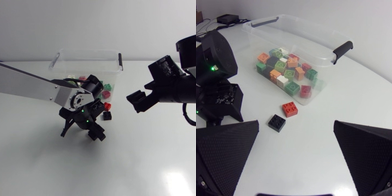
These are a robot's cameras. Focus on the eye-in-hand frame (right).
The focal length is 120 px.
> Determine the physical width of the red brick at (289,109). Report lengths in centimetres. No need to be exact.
Maybe 4 centimetres.
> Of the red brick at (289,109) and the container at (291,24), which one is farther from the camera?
The more distant is the container.
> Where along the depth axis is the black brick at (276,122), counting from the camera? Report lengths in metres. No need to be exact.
0.29 metres.
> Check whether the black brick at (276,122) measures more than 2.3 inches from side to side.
no
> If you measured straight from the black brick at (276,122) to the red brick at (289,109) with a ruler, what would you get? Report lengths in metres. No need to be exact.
They're about 0.05 metres apart.
